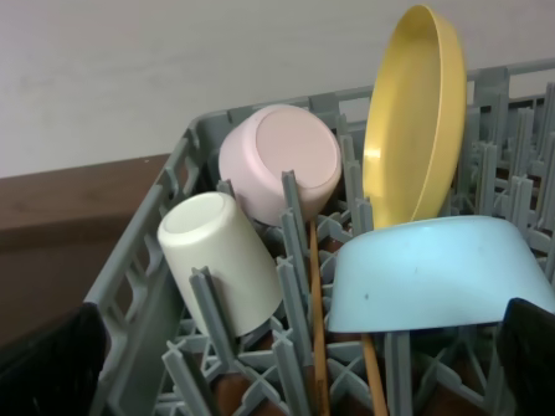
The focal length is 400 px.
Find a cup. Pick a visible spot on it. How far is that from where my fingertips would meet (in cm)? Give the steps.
Where the fingertips would meet: pixel (293, 338), depth ≈ 9.5 cm
Cup: pixel (207, 237), depth ≈ 25.1 cm
Forward = object depth - fingertip depth = 25.1 - 9.5 = 15.6 cm
Right of the fingertips ≈ -5.3 cm
Down from the fingertips ≈ -0.5 cm
Total distance = √(forward² + right² + down²) = √(15.6² + (-5.3)² + (-0.5)²) = 16.5 cm
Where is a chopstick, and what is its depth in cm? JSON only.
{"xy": [320, 368], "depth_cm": 24.8}
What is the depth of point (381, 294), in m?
0.18
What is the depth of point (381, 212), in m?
0.36
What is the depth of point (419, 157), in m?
0.32
